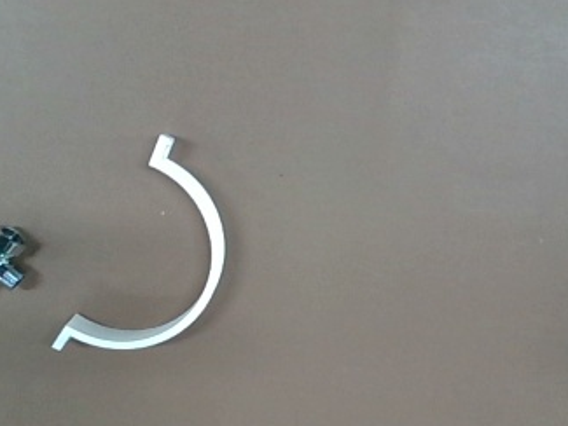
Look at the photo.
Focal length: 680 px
Q1. What's the depth of point column 338, row 386 in this frame? A rough figure will do.
A1. Depth: 22 inches.

Q2. Has point column 567, row 142 got more than 14 inches of space between it and the camera? (yes/no)
A2. Yes.

Q3. depth from camera for point column 201, row 54
A rough figure will do.
A3. The camera is 21 inches from point column 201, row 54.

Q4. How much distance lies between point column 567, row 142 and point column 179, row 116, point to point? A rough figure will do.
A4. About 12 inches apart.

Q5. If you stretched a string from point column 338, row 386 straight to point column 511, row 199, how long would it be? A rough figure will do.
A5. Approximately 8 inches.

